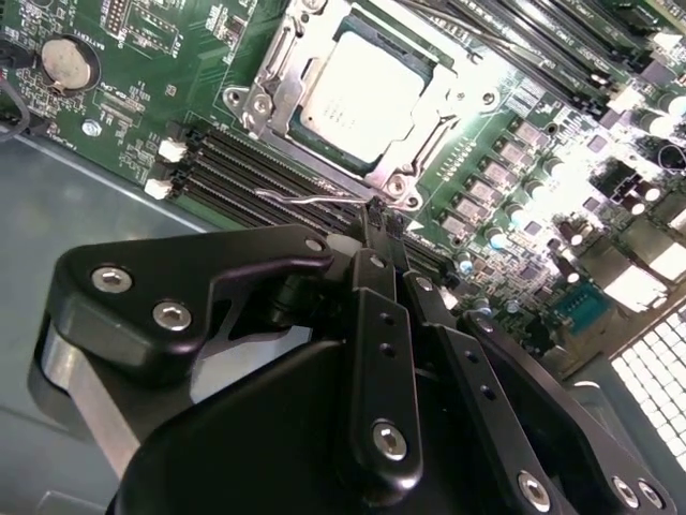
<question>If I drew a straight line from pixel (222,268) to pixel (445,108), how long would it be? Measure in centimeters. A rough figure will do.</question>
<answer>13 centimetres</answer>
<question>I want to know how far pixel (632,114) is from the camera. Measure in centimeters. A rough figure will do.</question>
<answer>18 centimetres</answer>
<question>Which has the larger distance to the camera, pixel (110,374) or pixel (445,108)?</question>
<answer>pixel (445,108)</answer>
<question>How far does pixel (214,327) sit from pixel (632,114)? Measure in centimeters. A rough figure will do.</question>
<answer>19 centimetres</answer>
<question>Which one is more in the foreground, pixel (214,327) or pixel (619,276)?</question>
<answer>pixel (214,327)</answer>
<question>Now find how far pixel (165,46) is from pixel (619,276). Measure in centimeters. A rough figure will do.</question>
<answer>22 centimetres</answer>
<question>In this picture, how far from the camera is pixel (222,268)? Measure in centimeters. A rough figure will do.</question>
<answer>9 centimetres</answer>
